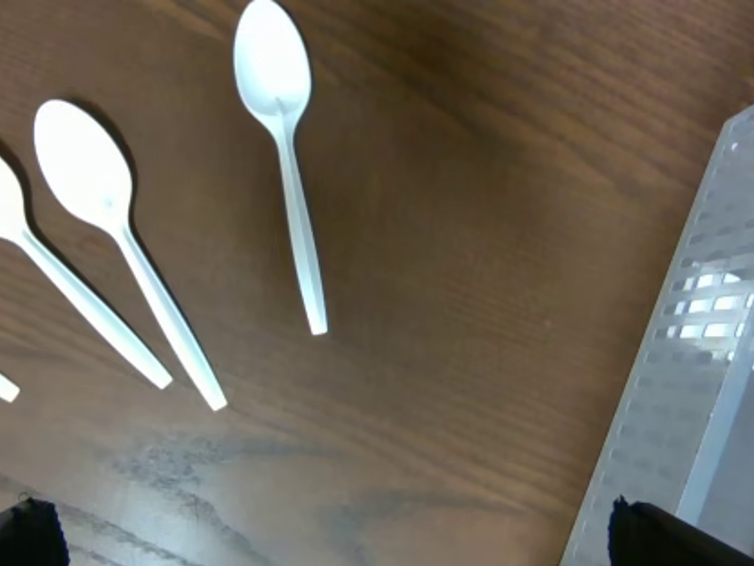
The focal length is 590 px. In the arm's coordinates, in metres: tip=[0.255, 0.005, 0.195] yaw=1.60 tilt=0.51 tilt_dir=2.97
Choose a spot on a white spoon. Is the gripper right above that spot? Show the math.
White spoon: at (272, 60)
Going straight down, the gripper lands at: (281, 410)
Offset right in the picture ≈ -0.009 m
Offset up in the picture ≈ 0.176 m
Picture right, in the arm's axes = (cos(yaw), sin(yaw)) = (cos(1.60), sin(1.60)) = (-0.029, 1.000)
Picture up, in the arm's axes = (-sin(yaw), cos(yaw)) = (-1.000, -0.029)
Move = offset right × picture right + offset up × picture up = -0.009 × (-0.029, 1.000) + 0.176 × (-1.000, -0.029) = (-0.176, -0.014) m
Goal = tip + move = (0.255, 0.005) + (-0.176, -0.014) = (0.079, -0.009) m
Length of the move = √((-0.176)² + (-0.014)²) = 0.177 m
Lined up (within 0.02 m)? 0.177 ≥ 0.02, so no
